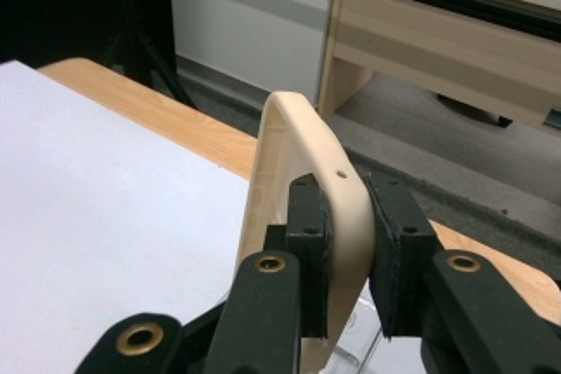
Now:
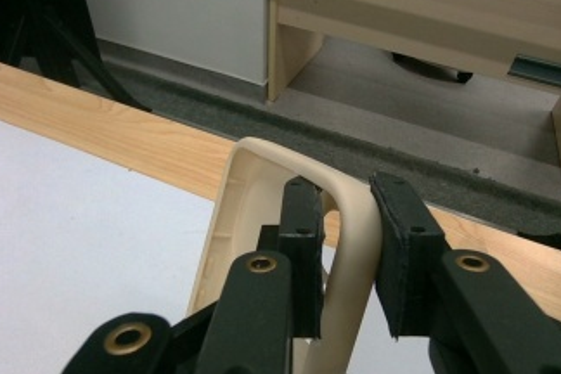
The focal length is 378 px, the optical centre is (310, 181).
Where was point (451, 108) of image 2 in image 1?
[487, 149]
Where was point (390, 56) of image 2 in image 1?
[434, 95]
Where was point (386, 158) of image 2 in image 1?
[419, 189]
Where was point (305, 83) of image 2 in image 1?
[351, 112]
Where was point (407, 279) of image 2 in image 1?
on the gripper
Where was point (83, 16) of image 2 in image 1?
[168, 35]
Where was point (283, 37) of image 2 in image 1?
[336, 68]
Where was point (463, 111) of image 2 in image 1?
[499, 154]
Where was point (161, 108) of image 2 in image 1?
[220, 120]
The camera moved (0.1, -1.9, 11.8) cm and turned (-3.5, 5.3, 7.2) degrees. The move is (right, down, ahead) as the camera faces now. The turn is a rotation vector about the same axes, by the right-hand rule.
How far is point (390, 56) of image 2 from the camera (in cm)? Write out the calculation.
Match in image 1: (434, 95)
Lens distortion: small
With the camera's turn undone = (434, 95) rotated by (3.5, -5.3, -7.2) degrees = (385, 60)
Shift in x = 385 − 390 = -5 px, too small to triangulate
Depth ≈ 198.0 cm
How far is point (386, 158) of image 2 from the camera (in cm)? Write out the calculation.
Match in image 1: (419, 189)
Lens distortion: small
With the camera's turn undone = (419, 189) rotated by (3.5, -5.3, -7.2) degrees = (381, 155)
Shift in x = 381 − 386 = -5 px, too small to triangulate
Depth ≈ 138.7 cm
